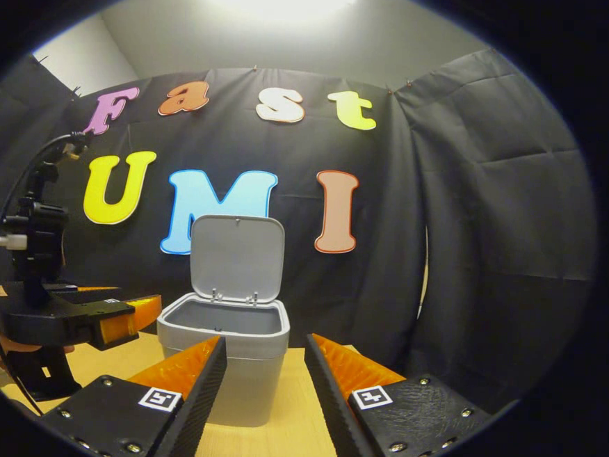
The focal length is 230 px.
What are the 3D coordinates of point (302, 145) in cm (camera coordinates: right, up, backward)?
(0.3, 32.3, -71.7)

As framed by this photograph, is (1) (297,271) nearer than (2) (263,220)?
No

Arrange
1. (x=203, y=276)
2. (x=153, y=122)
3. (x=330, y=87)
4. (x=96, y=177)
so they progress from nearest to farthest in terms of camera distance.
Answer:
1. (x=203, y=276)
2. (x=96, y=177)
3. (x=153, y=122)
4. (x=330, y=87)

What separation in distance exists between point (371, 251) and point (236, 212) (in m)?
0.482

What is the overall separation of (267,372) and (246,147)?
70.2 cm

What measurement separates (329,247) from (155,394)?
67.1 cm

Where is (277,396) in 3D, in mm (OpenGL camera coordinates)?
(-44, -455, -386)

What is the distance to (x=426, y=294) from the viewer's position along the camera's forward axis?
66.1 centimetres

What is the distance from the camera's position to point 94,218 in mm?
505

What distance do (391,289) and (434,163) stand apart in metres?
0.544

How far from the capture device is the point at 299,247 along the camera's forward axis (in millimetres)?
675

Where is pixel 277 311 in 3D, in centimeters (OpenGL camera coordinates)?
(-5.1, -18.9, -41.5)

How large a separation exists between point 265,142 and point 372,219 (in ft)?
1.555

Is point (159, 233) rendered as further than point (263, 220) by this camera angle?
Yes

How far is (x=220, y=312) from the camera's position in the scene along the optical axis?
42.0 cm

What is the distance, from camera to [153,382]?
60 millimetres

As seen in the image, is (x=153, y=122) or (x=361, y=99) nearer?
(x=153, y=122)

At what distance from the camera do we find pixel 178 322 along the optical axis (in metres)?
0.316

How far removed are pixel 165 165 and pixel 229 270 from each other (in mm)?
489

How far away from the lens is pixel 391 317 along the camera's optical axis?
0.720 m

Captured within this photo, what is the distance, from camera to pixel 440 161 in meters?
0.660

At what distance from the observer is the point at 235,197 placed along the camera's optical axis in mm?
622

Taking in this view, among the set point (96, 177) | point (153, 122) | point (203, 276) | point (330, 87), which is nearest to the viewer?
point (203, 276)
